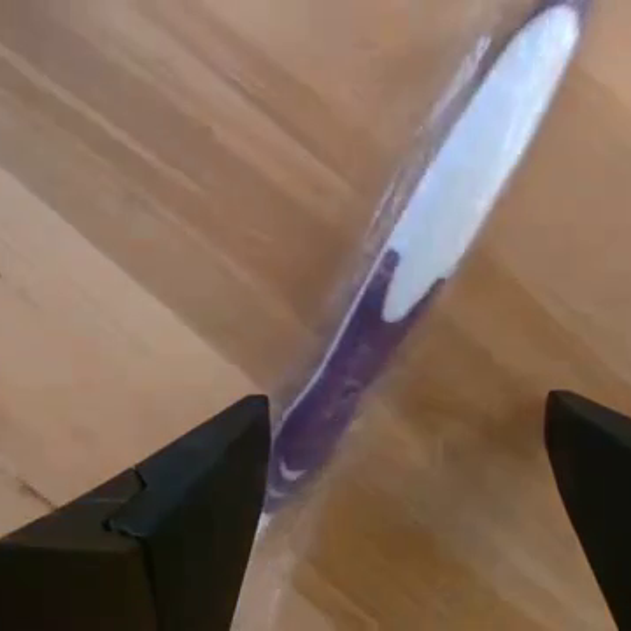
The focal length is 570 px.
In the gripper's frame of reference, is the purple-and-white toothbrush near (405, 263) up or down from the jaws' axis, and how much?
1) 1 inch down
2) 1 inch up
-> 2
